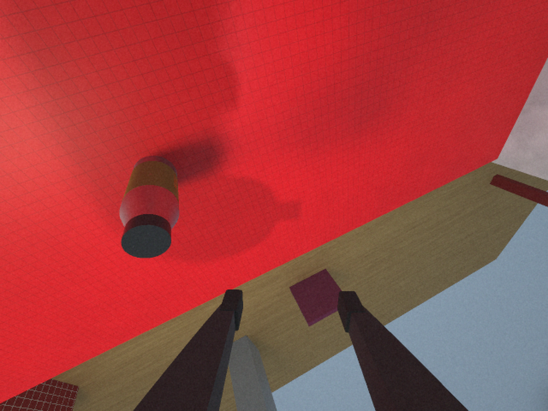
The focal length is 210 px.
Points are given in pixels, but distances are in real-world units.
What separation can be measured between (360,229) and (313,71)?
1.880 m

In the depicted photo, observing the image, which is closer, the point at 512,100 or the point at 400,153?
the point at 400,153

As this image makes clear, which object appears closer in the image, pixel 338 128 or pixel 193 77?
pixel 193 77

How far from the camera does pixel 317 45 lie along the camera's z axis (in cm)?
22.4

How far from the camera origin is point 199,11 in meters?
0.177

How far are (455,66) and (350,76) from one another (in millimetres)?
181

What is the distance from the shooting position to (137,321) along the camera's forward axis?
34.3 centimetres

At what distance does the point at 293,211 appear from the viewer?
34.1cm

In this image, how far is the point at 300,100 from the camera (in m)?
0.248

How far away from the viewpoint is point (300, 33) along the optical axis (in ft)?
0.696

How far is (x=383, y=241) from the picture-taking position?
7.212 feet

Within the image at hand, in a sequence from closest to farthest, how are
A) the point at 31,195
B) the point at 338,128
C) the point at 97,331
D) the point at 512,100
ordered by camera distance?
1. the point at 31,195
2. the point at 338,128
3. the point at 97,331
4. the point at 512,100

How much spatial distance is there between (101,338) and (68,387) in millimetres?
2075

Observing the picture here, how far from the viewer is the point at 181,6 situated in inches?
6.74

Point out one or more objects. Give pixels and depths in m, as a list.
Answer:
- bottle (150,207): 0.155 m

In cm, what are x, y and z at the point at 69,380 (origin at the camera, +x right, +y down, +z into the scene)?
(-150.3, 128.9, 156.4)

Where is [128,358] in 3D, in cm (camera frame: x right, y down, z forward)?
(-114.8, 120.9, 168.0)

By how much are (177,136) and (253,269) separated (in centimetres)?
25.4
